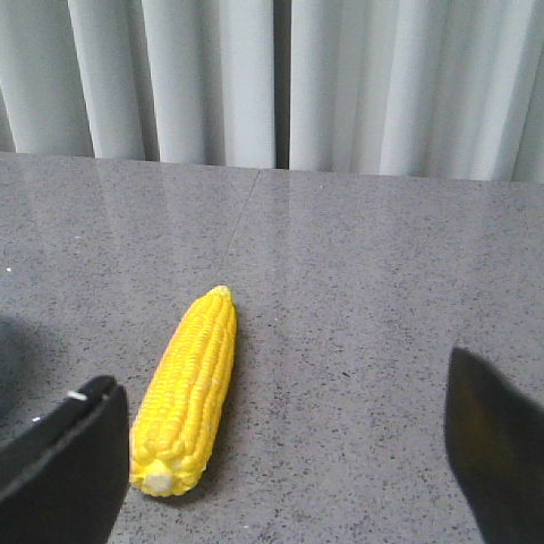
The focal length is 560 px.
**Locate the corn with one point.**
x=187, y=391

